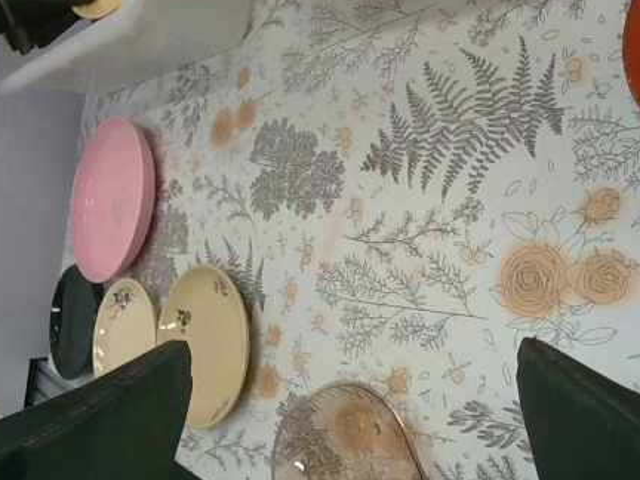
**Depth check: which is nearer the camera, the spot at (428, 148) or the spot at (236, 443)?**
spot at (428, 148)

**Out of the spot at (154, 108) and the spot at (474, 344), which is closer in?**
spot at (474, 344)

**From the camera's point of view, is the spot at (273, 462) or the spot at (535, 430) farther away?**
spot at (273, 462)

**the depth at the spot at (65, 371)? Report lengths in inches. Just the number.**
30.3

